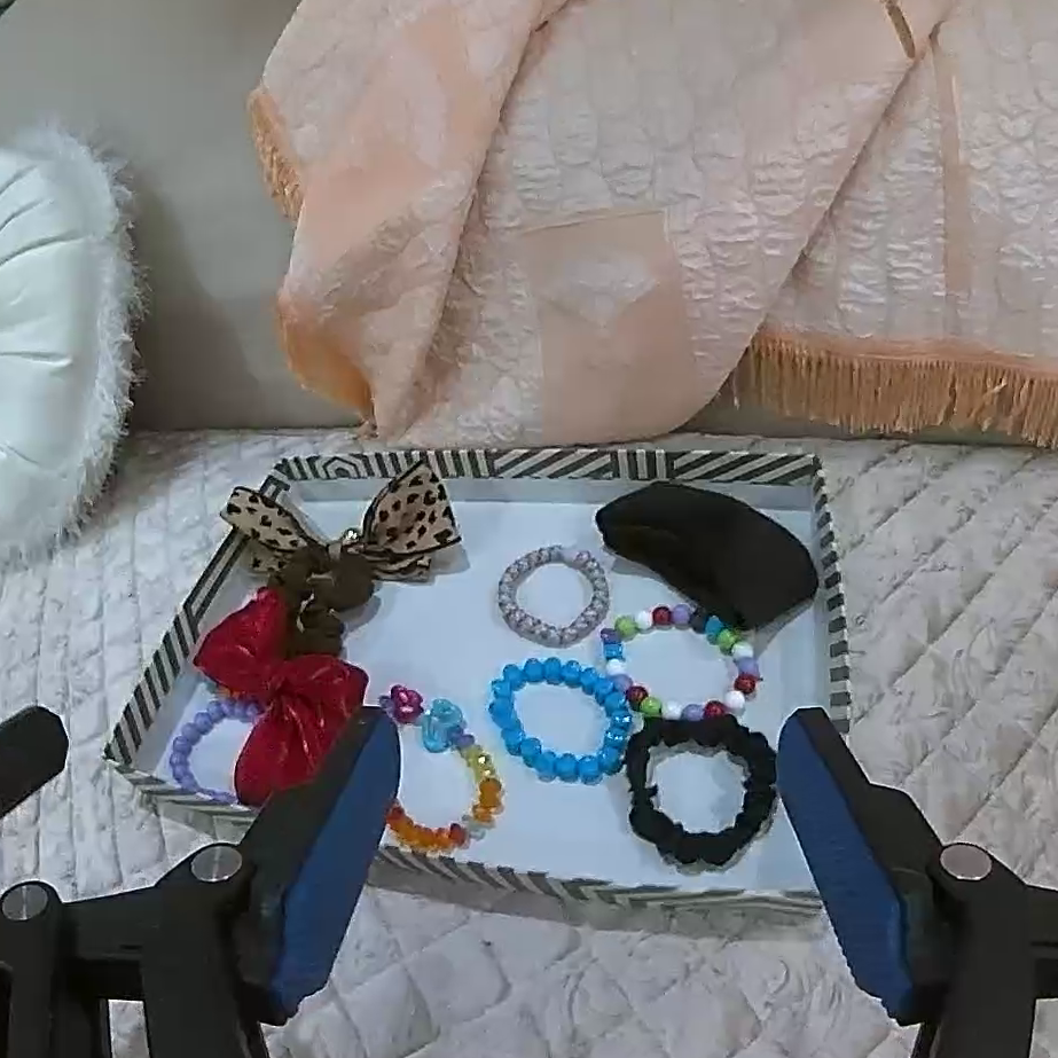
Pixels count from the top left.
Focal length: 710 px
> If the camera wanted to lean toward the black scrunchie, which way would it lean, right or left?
Right
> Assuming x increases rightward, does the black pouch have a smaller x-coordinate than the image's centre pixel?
No
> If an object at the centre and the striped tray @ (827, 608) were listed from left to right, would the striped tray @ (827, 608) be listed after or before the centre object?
After
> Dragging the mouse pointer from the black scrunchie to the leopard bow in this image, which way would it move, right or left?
Left
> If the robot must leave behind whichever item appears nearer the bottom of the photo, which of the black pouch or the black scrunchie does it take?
The black pouch
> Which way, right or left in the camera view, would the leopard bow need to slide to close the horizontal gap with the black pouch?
Right
